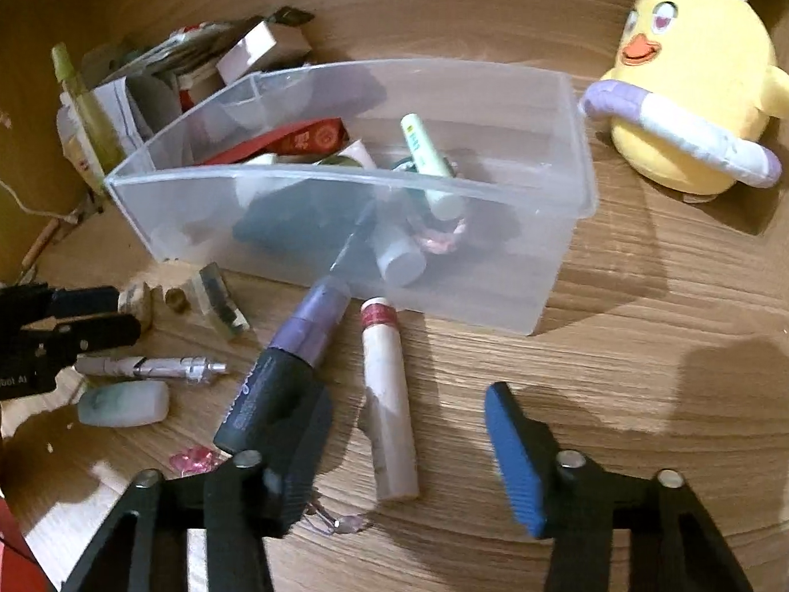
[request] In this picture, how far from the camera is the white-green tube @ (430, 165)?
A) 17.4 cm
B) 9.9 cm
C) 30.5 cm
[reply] A)
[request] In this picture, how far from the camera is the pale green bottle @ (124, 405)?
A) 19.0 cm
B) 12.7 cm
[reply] B)
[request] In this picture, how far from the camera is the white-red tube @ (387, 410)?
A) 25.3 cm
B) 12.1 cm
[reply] B)
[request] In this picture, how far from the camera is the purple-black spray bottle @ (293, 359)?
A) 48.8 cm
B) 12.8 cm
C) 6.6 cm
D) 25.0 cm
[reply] B)
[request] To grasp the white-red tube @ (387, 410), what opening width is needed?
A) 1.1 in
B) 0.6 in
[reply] B)
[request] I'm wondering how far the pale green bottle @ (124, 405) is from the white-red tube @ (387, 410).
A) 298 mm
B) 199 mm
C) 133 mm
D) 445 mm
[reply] C)
